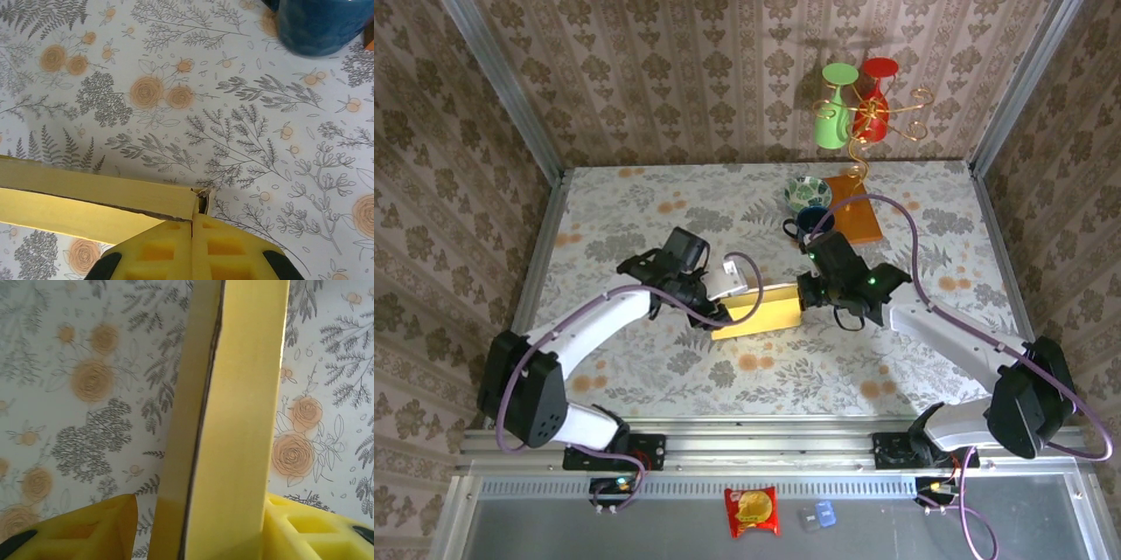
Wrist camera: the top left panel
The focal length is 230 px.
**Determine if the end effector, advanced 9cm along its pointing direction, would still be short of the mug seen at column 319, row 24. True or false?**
True.

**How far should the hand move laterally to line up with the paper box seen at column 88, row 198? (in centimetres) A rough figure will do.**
5cm to the left.

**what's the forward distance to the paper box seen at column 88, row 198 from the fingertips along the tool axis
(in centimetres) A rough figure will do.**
1cm.

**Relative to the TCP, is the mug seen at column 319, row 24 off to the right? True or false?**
True.

